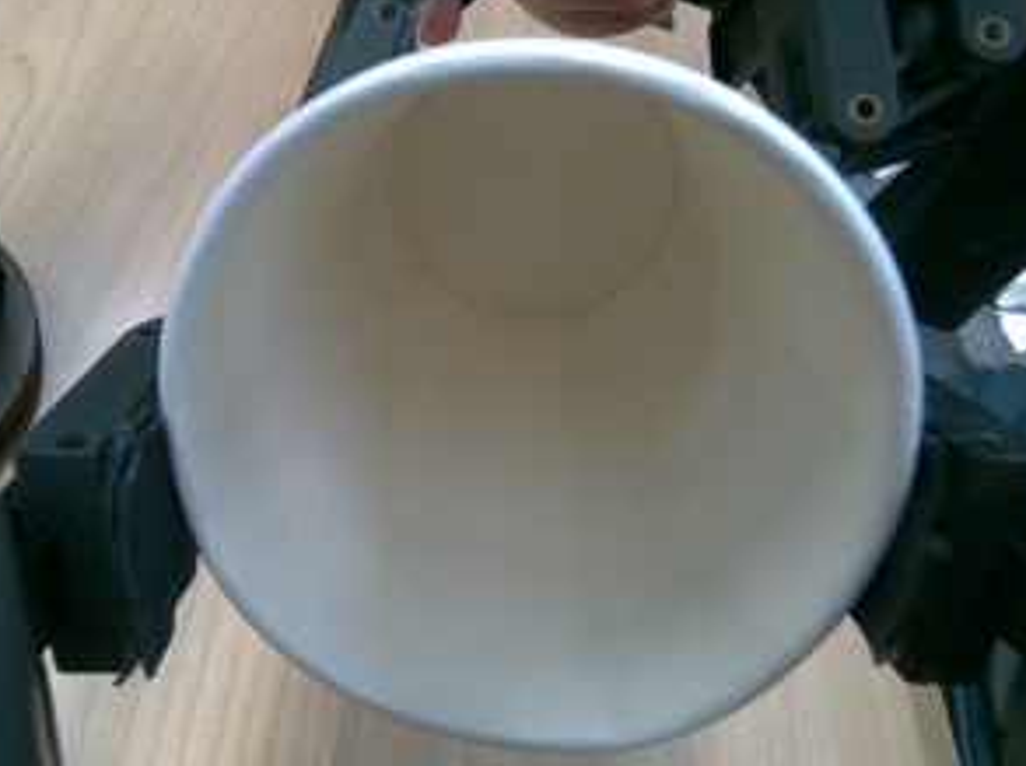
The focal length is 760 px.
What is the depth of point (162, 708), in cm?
18.0
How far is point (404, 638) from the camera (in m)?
0.087
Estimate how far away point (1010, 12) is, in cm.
11.2
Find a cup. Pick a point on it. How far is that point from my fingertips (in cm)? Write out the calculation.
Where the fingertips would meet: pixel (474, 360), depth ~ 11.2 cm
Cup: pixel (544, 376), depth ~ 13.0 cm
Ahead = object depth - fingertip depth = 13.0 - 11.2 = 1.8 cm
Right of the fingertips ~ 1.4 cm
Down from the fingertips ~ 0.3 cm
Total distance = sqrt(ahead**2 + right**2 + down**2) = sqrt(1.8**2 + 1.4**2 + 0.3**2) = 2.3 cm
